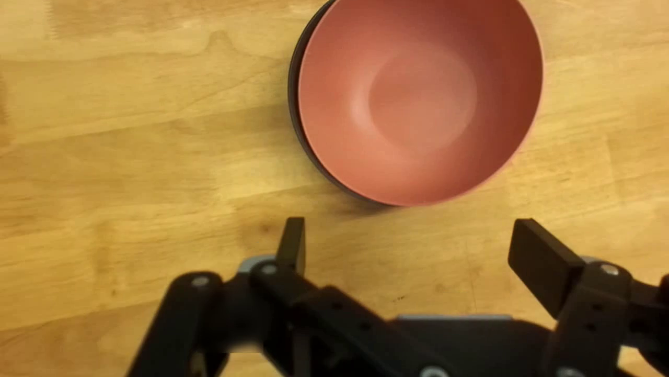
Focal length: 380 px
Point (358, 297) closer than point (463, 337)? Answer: No.
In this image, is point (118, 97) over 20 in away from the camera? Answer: No.
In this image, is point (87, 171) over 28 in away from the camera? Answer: No.
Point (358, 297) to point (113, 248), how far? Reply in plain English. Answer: Roughly 8.7 in in a straight line.
